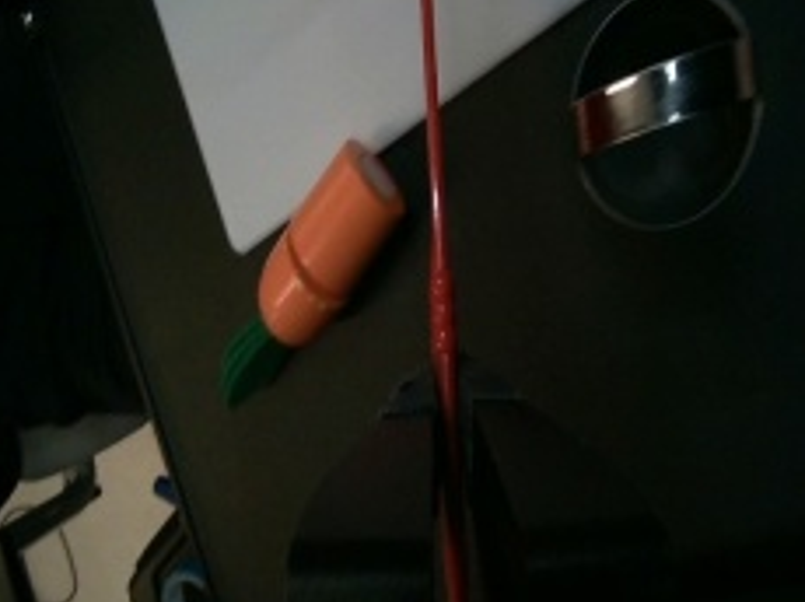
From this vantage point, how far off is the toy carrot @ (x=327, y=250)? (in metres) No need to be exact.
About 0.23 m.
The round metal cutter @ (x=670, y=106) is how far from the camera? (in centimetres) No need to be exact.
About 13 cm.
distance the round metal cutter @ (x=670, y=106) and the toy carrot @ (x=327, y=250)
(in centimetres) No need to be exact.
About 14 cm.
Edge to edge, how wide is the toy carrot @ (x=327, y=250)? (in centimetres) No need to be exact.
About 4 cm.
